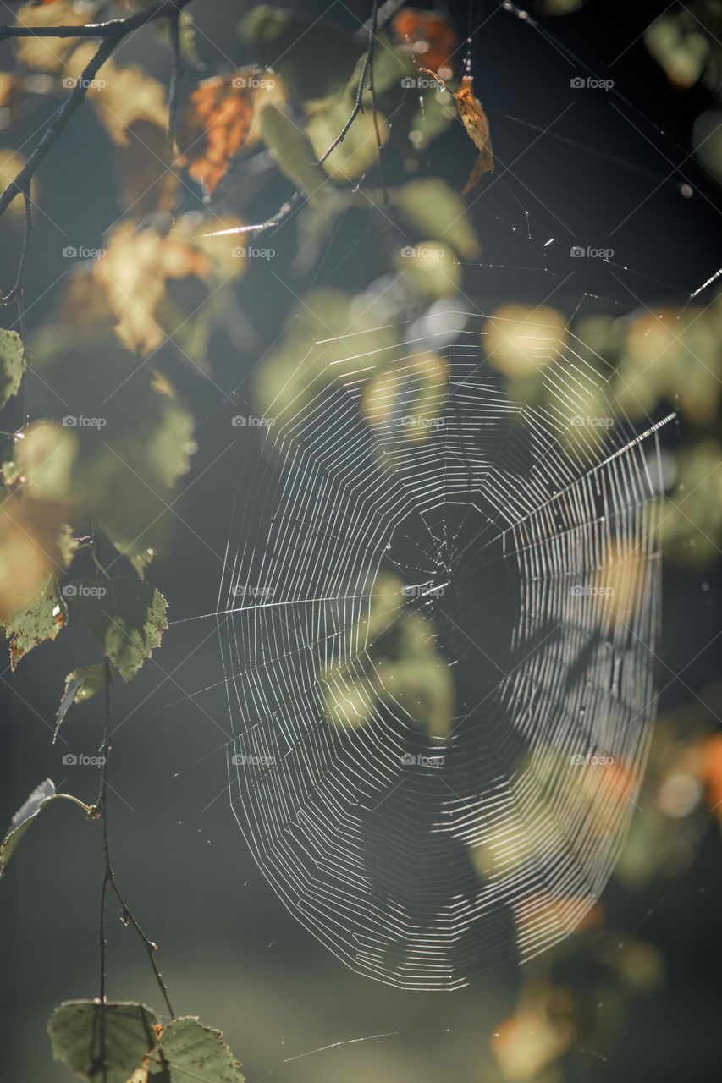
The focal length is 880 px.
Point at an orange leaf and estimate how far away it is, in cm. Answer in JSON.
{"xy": [471, 126], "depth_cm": 33.1}
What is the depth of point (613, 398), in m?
0.414
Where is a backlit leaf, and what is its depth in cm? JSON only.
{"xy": [216, 126], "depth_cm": 34.8}
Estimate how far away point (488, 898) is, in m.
0.435
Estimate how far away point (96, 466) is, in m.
0.297
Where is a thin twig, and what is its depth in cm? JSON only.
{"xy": [107, 849], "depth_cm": 31.0}
